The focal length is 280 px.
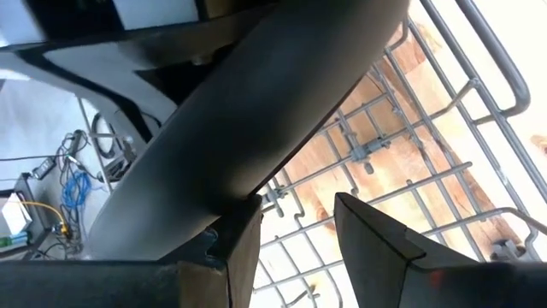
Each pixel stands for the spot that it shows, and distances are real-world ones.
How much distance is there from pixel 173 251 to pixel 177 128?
0.097 feet

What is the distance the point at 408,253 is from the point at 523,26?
24.0cm

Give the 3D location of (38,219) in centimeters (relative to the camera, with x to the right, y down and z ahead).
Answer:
(-195.0, 51.4, 225.3)

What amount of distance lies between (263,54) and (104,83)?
0.04m

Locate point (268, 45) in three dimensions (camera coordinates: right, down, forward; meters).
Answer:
(-0.002, -0.024, 0.061)

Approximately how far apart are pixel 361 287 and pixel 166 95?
77 mm

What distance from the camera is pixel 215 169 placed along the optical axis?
7.4 cm

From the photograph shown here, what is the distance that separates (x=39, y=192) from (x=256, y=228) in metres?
3.07

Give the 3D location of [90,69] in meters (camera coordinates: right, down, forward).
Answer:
(-0.047, -0.022, 0.069)

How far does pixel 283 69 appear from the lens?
63 mm

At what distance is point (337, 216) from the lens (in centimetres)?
10.1

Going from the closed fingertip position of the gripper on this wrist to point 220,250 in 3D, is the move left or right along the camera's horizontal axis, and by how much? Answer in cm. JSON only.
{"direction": "left", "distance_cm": 2.2}

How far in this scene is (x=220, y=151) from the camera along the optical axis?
71 millimetres

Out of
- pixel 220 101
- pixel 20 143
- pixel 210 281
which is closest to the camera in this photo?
pixel 210 281

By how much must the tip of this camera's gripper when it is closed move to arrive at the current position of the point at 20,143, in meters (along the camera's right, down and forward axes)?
(-2.432, -0.148, 2.491)

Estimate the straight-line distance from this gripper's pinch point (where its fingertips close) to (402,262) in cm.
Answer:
5.2

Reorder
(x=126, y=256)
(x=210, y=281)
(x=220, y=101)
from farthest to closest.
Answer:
(x=126, y=256)
(x=220, y=101)
(x=210, y=281)

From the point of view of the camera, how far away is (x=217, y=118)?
0.07 metres

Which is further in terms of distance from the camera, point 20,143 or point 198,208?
point 20,143

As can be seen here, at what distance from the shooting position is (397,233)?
7.1cm

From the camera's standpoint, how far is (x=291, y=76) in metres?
0.06

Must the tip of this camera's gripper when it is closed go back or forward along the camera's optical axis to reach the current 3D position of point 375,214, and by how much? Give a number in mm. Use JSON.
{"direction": "back", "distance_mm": 25}

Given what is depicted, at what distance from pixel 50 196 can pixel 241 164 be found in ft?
9.70

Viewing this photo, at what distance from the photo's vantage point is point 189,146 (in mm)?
70

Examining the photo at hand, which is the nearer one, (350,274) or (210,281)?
(210,281)

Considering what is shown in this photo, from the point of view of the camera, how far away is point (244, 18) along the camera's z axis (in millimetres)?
59

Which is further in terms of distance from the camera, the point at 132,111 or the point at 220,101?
the point at 132,111
